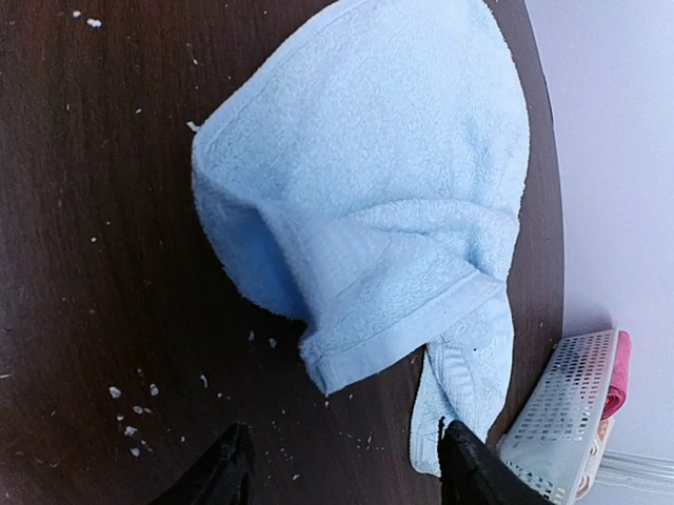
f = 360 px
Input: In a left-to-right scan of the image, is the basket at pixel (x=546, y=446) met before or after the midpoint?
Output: after
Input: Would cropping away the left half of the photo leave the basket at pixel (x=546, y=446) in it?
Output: yes
